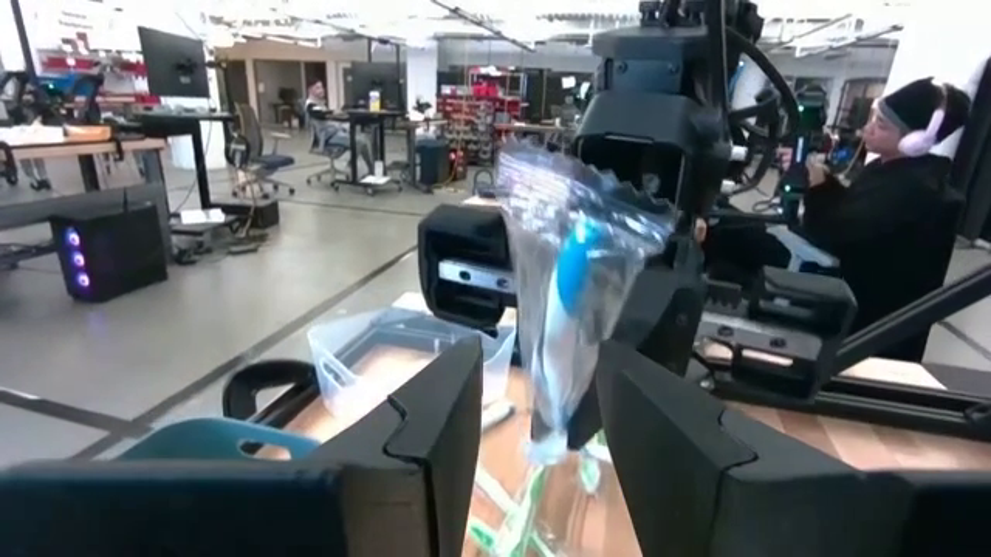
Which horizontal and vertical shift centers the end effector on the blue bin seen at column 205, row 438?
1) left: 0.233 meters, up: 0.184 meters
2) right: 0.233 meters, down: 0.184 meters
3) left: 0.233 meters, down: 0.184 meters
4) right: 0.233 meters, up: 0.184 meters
3
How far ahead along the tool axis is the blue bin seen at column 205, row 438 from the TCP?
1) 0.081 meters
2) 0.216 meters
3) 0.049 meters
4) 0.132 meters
2
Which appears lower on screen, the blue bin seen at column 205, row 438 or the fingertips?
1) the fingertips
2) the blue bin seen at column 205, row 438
2
